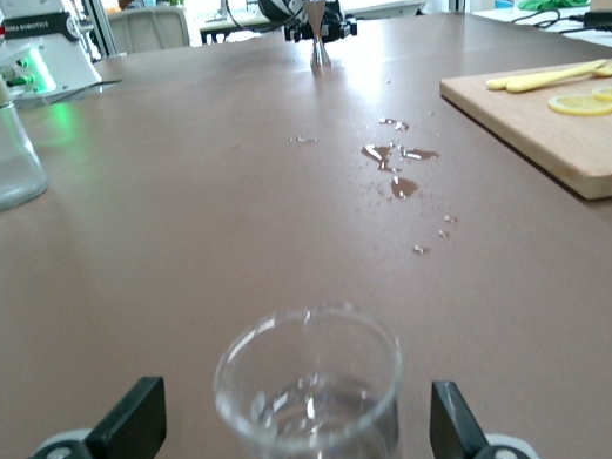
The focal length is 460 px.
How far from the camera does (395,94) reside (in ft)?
1.97

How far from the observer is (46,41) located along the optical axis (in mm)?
878

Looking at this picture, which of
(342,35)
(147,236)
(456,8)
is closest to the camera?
(147,236)

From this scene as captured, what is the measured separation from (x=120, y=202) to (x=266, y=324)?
0.758 feet

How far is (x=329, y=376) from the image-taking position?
0.632 feet

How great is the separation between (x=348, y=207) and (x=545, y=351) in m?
0.17

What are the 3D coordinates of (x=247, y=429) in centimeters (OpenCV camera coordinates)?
(-2.1, 7.3, 16.9)

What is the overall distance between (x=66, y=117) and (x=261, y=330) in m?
0.68

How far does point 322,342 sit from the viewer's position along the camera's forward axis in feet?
0.70

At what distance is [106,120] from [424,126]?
0.48 meters

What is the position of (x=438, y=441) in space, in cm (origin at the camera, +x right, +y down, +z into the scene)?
(4.0, 6.5, 13.6)

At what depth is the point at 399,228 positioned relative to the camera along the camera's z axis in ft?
0.96

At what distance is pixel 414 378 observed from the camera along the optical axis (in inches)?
7.28

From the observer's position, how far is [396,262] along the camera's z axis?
25.9cm

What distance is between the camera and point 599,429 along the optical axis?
15.2 cm

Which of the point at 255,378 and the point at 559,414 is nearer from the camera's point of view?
the point at 559,414

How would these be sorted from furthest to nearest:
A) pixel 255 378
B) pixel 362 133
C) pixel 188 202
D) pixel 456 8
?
pixel 456 8, pixel 362 133, pixel 188 202, pixel 255 378

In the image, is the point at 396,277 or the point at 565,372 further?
the point at 396,277

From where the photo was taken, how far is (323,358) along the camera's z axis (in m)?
0.20

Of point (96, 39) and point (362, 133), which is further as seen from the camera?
point (96, 39)

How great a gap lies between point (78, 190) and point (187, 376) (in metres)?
0.30

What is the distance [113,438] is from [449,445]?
0.09 m

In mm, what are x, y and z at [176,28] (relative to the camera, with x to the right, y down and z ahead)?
(-676, -1054, 2398)
